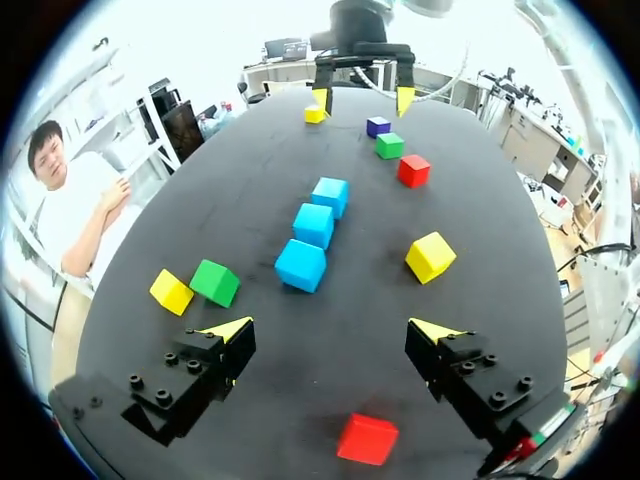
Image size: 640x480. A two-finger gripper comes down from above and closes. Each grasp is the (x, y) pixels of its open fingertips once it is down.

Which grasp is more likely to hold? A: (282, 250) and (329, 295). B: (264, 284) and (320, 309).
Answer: A

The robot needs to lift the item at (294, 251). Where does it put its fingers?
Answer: [[272, 285], [336, 260]]

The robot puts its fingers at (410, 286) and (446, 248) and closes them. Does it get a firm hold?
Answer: Yes

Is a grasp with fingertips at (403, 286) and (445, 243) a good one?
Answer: Yes

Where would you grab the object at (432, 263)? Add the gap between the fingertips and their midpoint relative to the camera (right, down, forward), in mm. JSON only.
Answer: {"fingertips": [[404, 236], [448, 292]], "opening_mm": 70, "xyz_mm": [91, 18, 184]}

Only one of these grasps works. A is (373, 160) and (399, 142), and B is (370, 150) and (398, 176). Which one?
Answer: A

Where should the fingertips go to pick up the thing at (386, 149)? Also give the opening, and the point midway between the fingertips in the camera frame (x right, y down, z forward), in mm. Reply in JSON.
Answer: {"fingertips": [[373, 140], [397, 163]], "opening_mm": 72, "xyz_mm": [84, -144, 294]}

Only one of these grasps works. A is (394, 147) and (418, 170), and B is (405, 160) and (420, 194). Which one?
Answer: B

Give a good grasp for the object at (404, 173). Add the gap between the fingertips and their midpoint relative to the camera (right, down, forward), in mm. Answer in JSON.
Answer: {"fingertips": [[393, 163], [419, 193]], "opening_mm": 66, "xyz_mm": [101, -89, 256]}

